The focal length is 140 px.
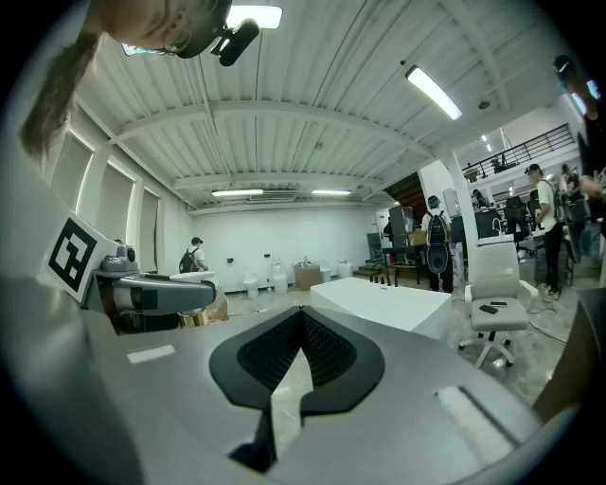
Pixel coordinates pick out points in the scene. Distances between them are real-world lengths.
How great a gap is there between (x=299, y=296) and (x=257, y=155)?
3.098 meters

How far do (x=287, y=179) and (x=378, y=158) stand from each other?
82.39 inches

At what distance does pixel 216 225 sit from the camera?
12.814 feet

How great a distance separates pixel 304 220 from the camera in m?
4.666

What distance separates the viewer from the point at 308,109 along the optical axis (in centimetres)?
141.3

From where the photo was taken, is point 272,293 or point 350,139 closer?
point 350,139

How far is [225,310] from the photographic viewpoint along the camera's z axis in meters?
1.883

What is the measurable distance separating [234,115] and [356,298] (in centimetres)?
237.5

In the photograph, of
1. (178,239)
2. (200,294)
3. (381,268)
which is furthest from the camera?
(381,268)

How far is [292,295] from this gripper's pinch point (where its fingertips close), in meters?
3.614

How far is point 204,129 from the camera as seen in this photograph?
1444 mm

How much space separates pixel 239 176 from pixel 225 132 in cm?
112.8

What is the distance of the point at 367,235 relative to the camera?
511.7cm

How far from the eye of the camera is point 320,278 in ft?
12.308

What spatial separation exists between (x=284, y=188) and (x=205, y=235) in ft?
8.956

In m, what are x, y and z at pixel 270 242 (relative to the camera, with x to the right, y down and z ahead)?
(-1.029, 0.166, 4.270)

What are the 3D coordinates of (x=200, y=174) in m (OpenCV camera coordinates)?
(-2.199, -1.329, 2.494)

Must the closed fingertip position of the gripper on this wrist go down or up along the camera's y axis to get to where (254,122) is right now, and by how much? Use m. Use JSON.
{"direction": "up", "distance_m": 1.645}

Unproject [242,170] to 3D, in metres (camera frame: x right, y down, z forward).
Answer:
(-1.285, -1.396, 2.709)

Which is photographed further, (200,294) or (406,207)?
(406,207)

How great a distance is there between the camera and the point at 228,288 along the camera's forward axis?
3.759 meters

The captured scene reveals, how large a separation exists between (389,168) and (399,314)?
3.674 metres

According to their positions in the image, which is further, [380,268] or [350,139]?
[380,268]

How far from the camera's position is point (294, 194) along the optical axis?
389.3 centimetres

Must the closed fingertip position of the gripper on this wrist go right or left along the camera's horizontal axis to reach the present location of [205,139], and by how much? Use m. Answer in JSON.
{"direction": "left", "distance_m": 1.503}

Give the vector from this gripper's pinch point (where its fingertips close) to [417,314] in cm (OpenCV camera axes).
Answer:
(76.1, 45.9, 63.4)

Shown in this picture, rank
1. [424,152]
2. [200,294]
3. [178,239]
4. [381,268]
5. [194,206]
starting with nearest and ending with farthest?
1. [200,294]
2. [424,152]
3. [178,239]
4. [194,206]
5. [381,268]
